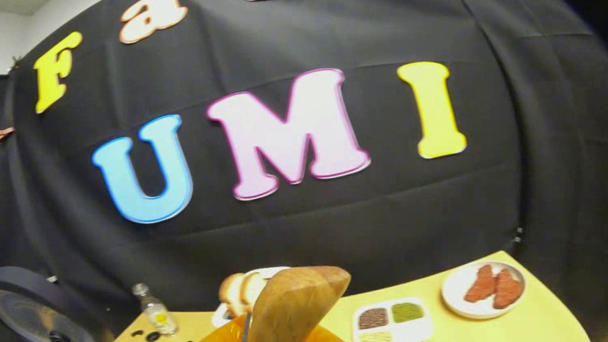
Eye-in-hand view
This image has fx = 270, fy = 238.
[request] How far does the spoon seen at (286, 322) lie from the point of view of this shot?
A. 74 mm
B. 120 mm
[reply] A
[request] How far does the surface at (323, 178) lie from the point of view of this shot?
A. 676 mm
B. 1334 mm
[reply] A
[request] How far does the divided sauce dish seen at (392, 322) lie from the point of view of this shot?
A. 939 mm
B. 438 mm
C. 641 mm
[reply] B
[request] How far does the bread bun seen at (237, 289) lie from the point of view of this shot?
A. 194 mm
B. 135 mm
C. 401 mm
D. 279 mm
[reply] C
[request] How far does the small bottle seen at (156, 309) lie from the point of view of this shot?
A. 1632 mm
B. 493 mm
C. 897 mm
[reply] B
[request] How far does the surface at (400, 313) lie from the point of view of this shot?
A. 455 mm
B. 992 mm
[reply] A
